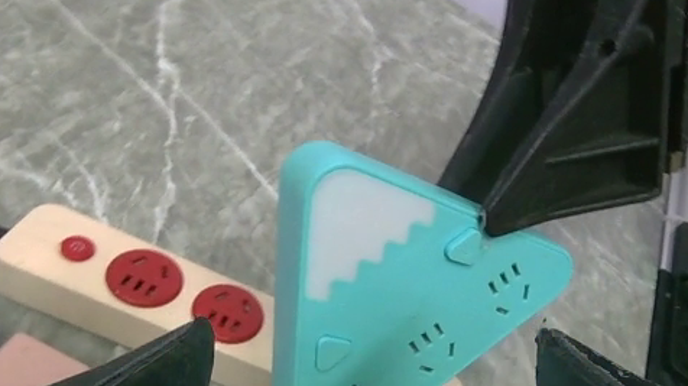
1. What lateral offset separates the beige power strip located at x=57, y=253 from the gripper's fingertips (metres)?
left by 0.160
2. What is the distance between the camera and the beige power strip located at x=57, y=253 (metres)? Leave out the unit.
0.273
